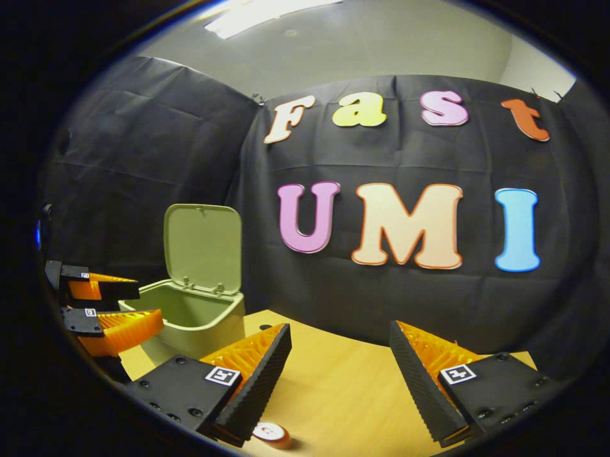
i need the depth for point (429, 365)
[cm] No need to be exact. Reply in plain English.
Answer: The distance from the camera to point (429, 365) is 7 cm.
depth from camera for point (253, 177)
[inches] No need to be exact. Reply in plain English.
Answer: The camera is separated from point (253, 177) by 39 in.
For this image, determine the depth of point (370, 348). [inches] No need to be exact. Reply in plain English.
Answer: Measured from the camera, point (370, 348) is 22 in away.
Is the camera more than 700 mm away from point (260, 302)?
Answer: Yep
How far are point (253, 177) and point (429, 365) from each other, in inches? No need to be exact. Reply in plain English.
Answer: Point (253, 177) and point (429, 365) are 42 in apart.
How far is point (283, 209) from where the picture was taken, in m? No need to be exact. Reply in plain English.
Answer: From the viewpoint of this photo, point (283, 209) is 0.85 m away.
